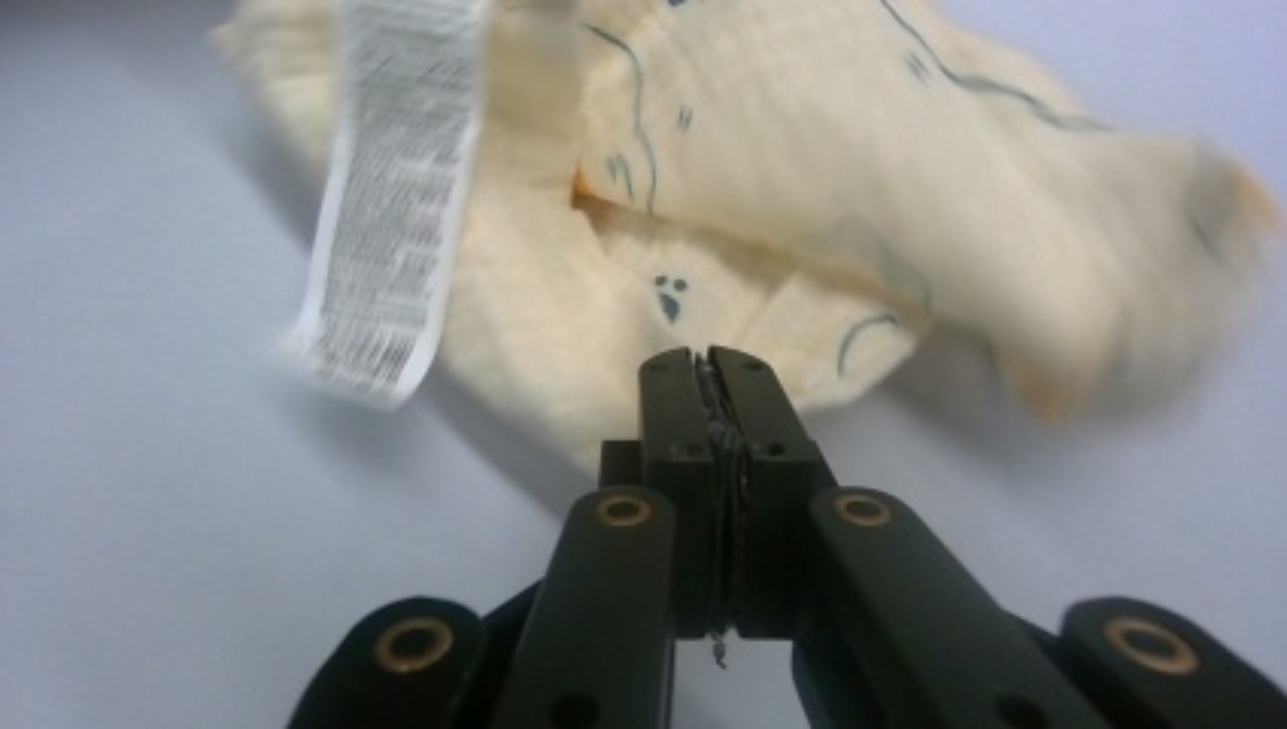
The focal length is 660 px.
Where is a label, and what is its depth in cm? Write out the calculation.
Position in the image: (387, 195)
Opposite edges: (327, 188), (459, 209)
Span in pixels = sqrt((459 - 327)^2 + (209 - 188)^2) = 134 px
Real span ≈ 3.2 cm
Depth = focal length * real span / span in pixels = 660 * 3.2 / 134 = 15.8 cm
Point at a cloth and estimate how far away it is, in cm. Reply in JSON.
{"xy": [790, 195], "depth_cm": 16.5}
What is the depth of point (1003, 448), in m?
0.161
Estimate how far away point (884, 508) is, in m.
0.072
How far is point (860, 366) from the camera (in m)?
0.152
